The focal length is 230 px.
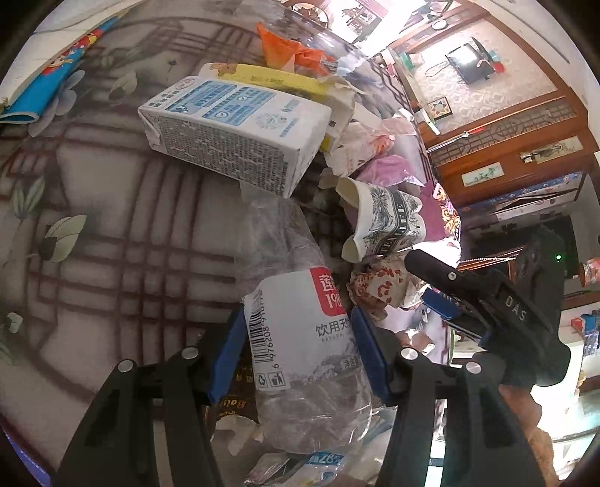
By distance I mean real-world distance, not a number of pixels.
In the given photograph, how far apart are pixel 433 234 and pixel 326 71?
211 millimetres

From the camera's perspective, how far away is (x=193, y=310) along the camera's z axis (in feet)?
0.428

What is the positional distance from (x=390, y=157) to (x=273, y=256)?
19.0cm

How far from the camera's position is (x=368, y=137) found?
18.0 centimetres

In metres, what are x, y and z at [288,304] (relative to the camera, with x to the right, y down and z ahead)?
(-0.006, 0.025, 0.108)

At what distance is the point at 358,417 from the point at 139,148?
21.2 cm

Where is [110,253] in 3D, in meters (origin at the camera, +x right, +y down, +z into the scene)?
(-0.115, 0.001, 0.105)

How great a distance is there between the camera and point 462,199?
1.904m

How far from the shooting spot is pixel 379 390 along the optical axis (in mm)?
71

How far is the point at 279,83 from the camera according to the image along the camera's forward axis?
123 millimetres

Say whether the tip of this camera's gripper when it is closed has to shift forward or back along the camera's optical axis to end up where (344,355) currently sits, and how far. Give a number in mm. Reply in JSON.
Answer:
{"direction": "back", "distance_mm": 32}

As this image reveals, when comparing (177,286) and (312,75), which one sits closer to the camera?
(177,286)

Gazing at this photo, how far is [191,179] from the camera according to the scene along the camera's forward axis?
0.468 ft

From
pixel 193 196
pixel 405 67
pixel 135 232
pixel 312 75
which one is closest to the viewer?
pixel 135 232

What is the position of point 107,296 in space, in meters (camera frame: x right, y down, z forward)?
(-0.114, 0.026, 0.100)

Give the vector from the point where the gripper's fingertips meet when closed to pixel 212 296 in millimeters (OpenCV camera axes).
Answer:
(-56, -6, 9)

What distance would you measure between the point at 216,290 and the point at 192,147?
9.2 centimetres

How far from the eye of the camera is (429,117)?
1.991 metres

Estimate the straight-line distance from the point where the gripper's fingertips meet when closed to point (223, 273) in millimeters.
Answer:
57

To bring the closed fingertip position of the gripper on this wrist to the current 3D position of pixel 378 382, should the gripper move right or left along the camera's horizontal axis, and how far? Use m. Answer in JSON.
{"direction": "right", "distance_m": 0.030}

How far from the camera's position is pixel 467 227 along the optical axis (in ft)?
8.000

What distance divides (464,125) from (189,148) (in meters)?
2.752

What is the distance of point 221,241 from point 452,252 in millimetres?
267

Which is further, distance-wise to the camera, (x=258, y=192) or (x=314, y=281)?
(x=258, y=192)

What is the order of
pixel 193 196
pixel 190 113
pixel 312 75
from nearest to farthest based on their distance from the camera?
pixel 190 113, pixel 193 196, pixel 312 75

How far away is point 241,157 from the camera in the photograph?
0.376ft

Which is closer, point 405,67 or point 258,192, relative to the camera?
point 258,192
